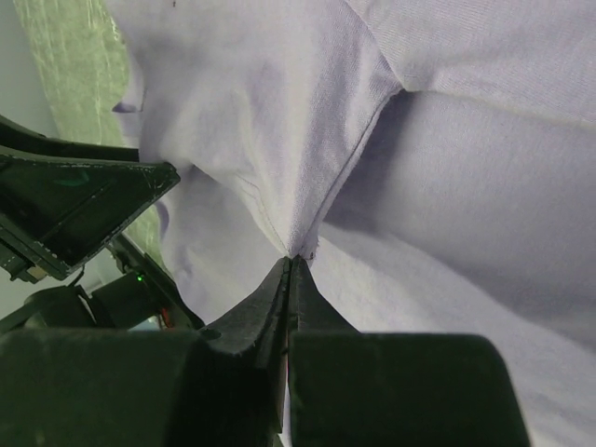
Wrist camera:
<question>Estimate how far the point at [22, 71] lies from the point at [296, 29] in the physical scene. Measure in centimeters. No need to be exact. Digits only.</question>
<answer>52</answer>
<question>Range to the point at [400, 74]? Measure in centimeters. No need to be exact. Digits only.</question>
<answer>12</answer>
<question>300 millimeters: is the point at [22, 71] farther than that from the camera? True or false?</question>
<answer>true</answer>
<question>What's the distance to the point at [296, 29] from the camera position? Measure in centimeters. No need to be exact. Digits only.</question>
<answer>15</answer>
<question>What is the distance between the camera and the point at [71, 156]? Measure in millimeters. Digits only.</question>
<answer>240</answer>
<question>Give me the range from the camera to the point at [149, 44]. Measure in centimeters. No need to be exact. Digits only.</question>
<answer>23</answer>
